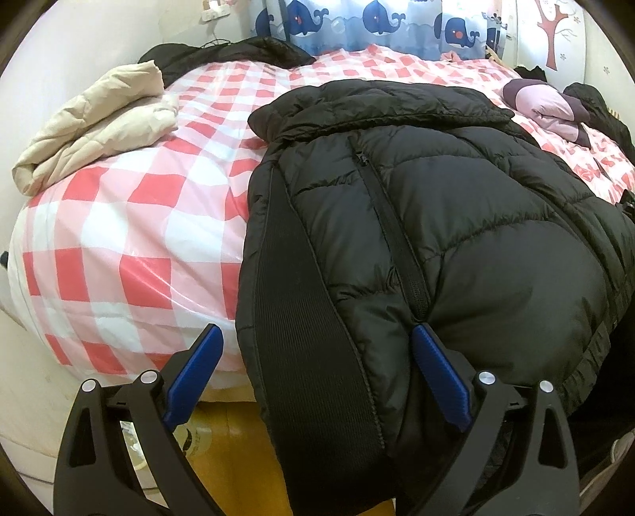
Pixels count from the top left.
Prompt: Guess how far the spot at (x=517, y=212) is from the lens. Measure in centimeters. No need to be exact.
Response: Roughly 16 cm.

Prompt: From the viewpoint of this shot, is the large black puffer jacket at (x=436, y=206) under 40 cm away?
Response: Yep.

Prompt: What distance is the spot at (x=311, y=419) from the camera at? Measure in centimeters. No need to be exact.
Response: Roughly 10 cm.

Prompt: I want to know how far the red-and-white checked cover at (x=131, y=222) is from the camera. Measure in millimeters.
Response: Roughly 192 mm.

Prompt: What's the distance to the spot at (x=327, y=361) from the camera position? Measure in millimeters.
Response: Roughly 116 mm.

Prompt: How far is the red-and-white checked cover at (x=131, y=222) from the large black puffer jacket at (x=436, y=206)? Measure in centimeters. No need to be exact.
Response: Roughly 27 cm.

